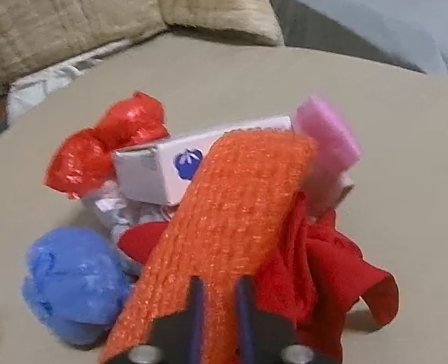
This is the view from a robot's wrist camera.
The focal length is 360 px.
The image puts the blue plastic bag located at (74, 279) at a depth of 6.9 inches.
The camera sees the white box located at (172, 164) at a depth of 6.9 inches.
Between the red plastic bag located at (103, 146) and the red cloth located at (311, 279), the greater distance from the camera belongs to the red plastic bag.
